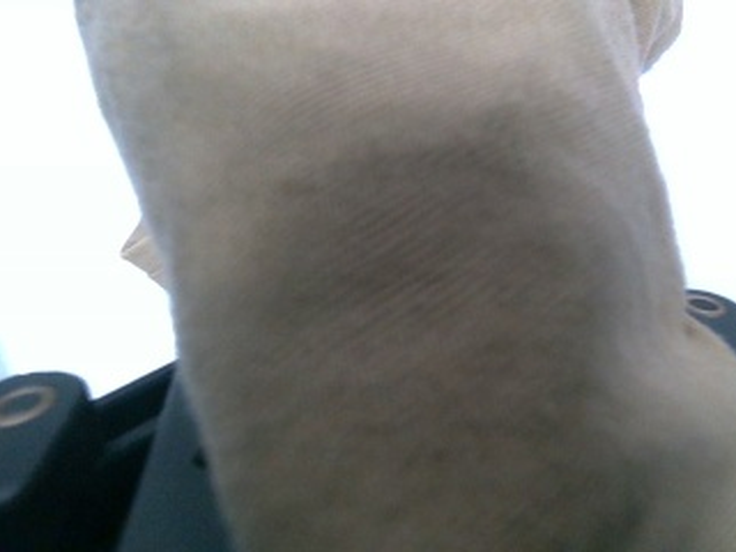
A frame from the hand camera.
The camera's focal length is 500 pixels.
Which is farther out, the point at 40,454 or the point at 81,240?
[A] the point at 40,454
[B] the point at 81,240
[B] the point at 81,240
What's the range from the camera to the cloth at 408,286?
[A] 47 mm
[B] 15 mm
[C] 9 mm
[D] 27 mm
[A] 47 mm
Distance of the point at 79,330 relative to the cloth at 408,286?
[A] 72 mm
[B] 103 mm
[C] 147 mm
[B] 103 mm
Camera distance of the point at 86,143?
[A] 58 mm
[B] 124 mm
[B] 124 mm
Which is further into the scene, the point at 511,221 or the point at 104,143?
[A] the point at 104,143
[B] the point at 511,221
[A] the point at 104,143
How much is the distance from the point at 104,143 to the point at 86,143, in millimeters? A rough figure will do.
5 mm
